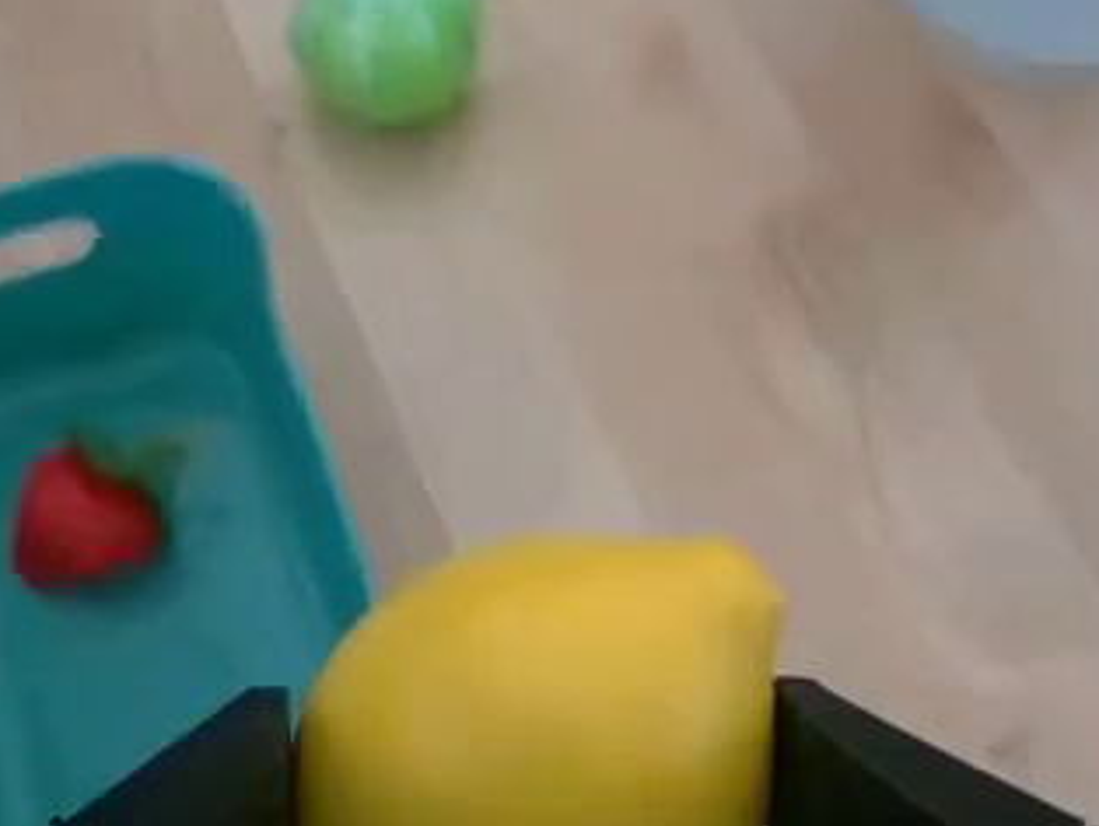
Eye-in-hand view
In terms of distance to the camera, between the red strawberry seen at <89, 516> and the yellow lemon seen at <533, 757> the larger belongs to the red strawberry.
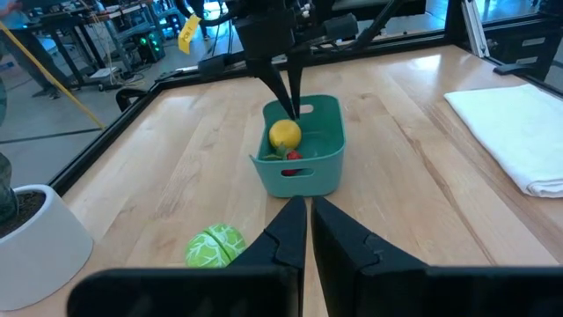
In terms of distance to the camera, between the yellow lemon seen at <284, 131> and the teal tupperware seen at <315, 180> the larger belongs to the yellow lemon.
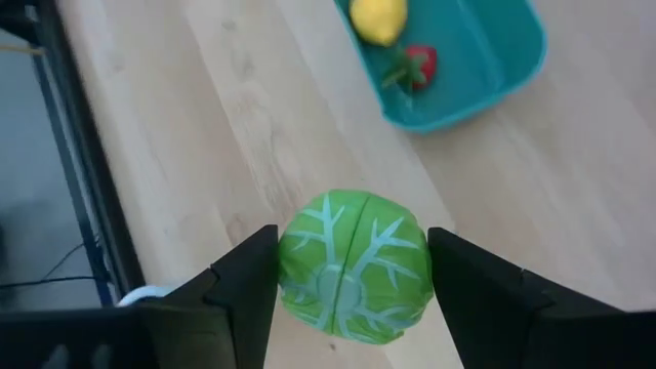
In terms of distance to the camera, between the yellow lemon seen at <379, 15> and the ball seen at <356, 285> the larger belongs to the yellow lemon.
